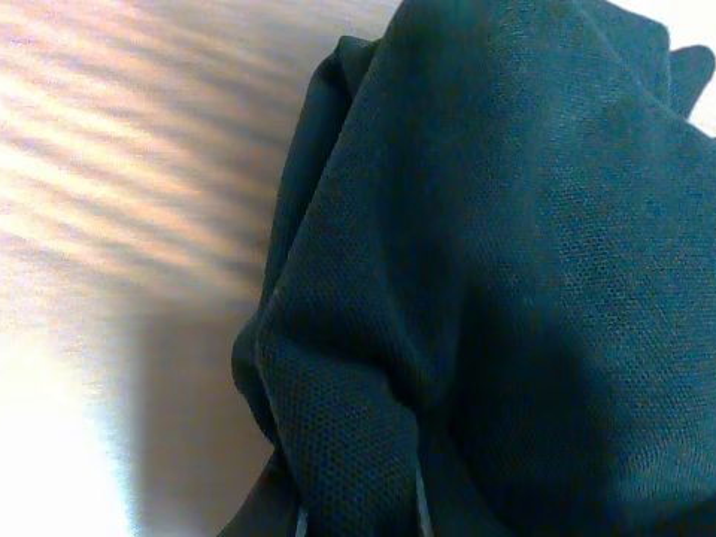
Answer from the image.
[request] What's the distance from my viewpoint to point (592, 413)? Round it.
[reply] 0.11 m
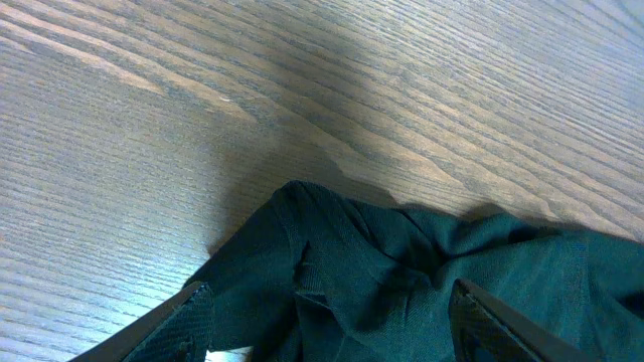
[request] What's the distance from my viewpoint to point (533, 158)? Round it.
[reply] 0.27 m
